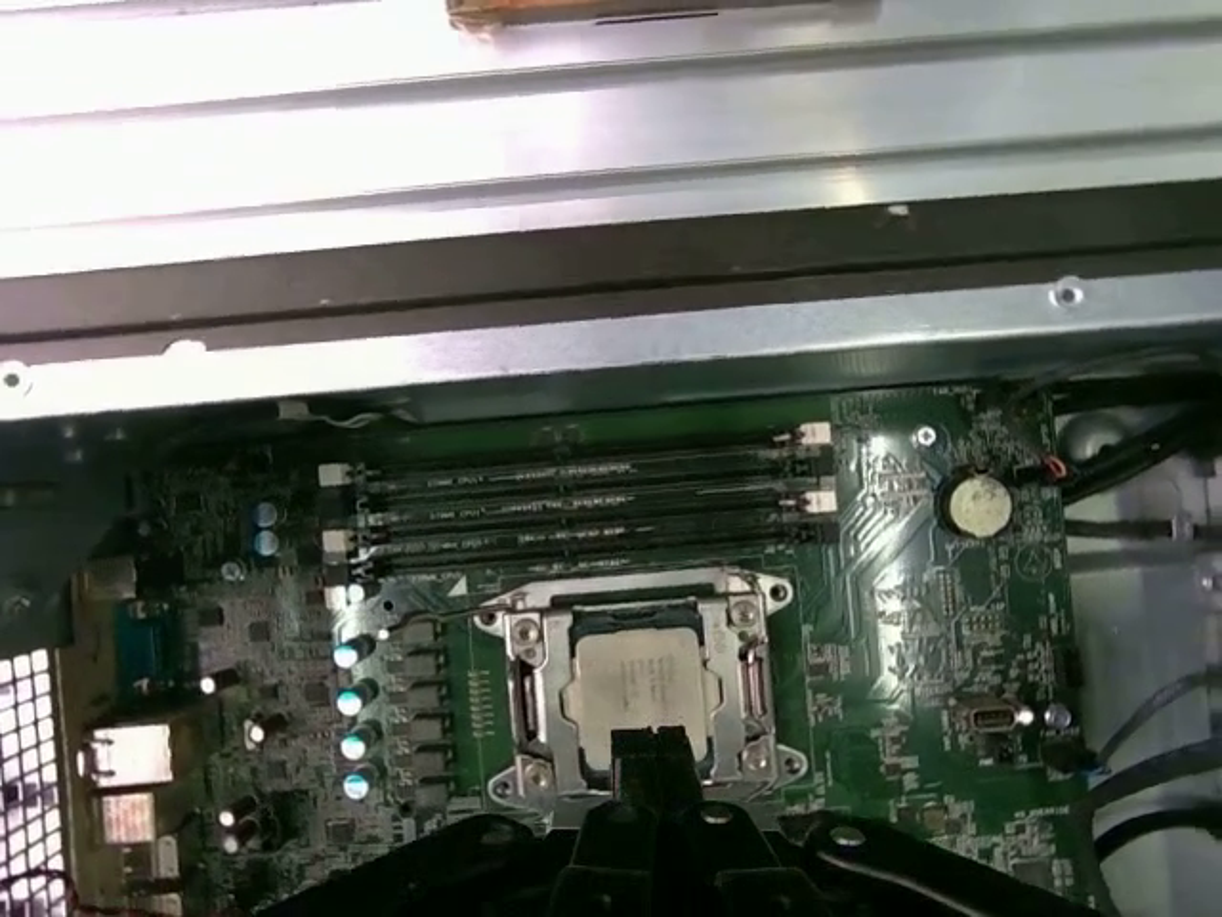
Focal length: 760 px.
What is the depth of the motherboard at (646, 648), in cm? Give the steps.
Actual size ≈ 30.6 cm
Endpoints: (116, 656), (1073, 642)
Size in pixels = √((1073 - 116)² + (656 - 642)²) = 957 px
Depth = focal length · actual size / size in pixels = 760 · 30.6 / 957 = 24.3 cm
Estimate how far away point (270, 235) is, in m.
0.273
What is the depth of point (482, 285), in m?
0.096
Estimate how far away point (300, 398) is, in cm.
10.2
